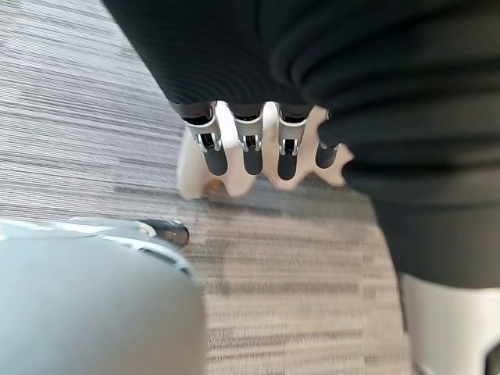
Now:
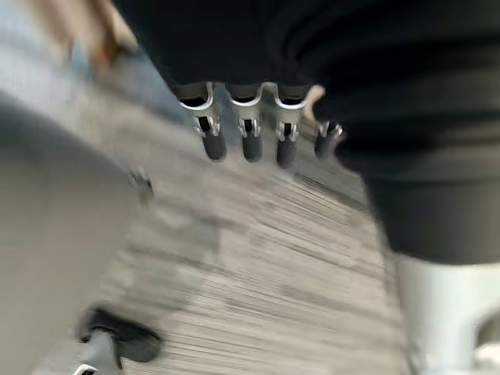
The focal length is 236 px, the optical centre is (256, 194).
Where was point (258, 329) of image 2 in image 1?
[397, 352]
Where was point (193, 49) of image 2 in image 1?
on the gripper
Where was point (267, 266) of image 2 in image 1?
[388, 295]
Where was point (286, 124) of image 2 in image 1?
on the gripper
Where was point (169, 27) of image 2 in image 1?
on the gripper
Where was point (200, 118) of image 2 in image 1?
on the gripper
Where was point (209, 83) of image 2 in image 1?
on the gripper
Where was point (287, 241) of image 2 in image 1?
hidden
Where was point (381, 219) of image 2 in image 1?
on the gripper
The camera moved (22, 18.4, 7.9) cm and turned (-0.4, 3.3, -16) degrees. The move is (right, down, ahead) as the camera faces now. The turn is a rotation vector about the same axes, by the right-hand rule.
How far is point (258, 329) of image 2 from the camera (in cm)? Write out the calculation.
In image 1: (397, 352)
Lens distortion: small
Without the rotation = (397, 352) rotated by (0.4, -3.3, 16) degrees = (332, 375)
Parallax in x = 332 - 258 = 74 px
Pixels from centre = 332 - 256 = 76 px
Depth = (focal length * move right - pixels from centre * move ahead) / parallax = (236 * 22 - 76 * 7.9) / 74 = (5192 - 600.4) / 74 = 4591.6 / 74 = 62.0 cm
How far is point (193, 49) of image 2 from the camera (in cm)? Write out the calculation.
In image 1: it moves with the camera, so can't triangulate
Estimated depth ≈ 7.2 cm
